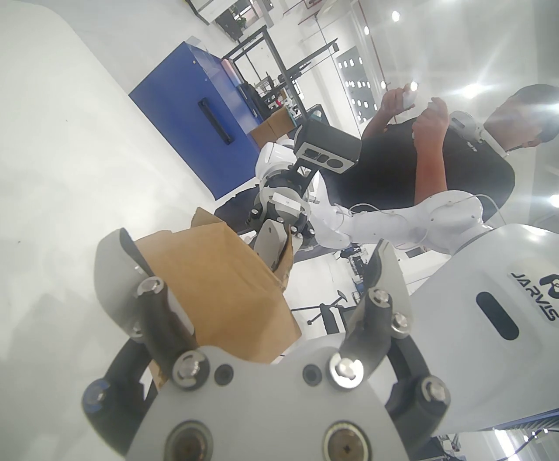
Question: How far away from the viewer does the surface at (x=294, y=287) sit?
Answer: Roughly 290.3 cm.

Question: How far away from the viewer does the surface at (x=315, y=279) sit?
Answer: Roughly 382.6 cm.

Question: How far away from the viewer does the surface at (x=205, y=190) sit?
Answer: Roughly 64.2 cm.

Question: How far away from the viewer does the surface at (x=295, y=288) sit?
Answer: Roughly 289.8 cm.

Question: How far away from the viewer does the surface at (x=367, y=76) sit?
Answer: Roughly 554.0 cm.

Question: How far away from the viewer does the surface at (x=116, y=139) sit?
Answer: Roughly 41.6 cm.

